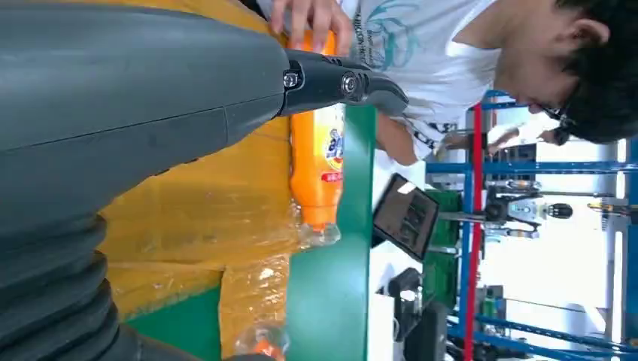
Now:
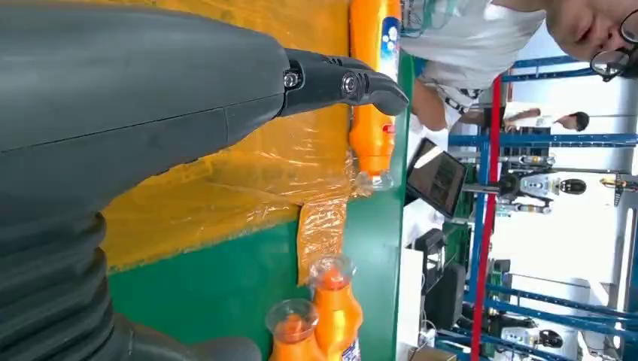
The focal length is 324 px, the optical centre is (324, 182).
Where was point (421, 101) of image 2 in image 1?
[389, 136]
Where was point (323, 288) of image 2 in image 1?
out of view
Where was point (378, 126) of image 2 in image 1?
[320, 174]
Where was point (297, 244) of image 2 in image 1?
[219, 316]
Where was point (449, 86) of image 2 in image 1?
[418, 120]
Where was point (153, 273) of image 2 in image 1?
out of view
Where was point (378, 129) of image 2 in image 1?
[320, 178]
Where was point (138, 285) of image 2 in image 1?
out of view
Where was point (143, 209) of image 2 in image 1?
out of view
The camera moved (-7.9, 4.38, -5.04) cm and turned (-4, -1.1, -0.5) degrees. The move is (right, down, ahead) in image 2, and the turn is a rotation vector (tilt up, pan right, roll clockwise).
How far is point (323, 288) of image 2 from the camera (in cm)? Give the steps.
Same point in image 1: out of view, so can't triangulate
Depth by eye: about 41.4 cm
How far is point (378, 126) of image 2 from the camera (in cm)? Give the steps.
Same point in image 1: (320, 174)
Lens distortion: small
Corrected for the turn = (320, 174) rotated by (4, 1.1, 0.5) degrees = (326, 151)
Disparity in x = 326 - 378 = -52 px
Pixels from centre = 326 - 324 = 2 px
Depth = (focal length * move right - pixels from centre * move ahead) / disparity = (324 * (-7.9) - 2 * (-5.04)) / (-52) = (-2559.6 - (-10.08)) / (-52) = -2549.52 / (-52) = 49.0 cm
